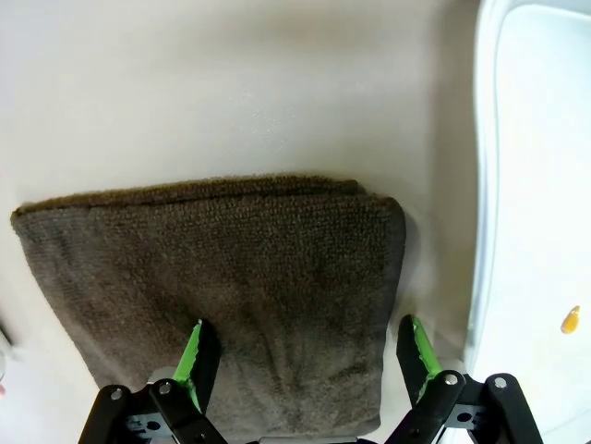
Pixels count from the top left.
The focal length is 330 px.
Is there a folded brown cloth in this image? yep
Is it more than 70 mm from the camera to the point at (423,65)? yep
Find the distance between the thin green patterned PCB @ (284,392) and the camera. no thin green patterned PCB visible
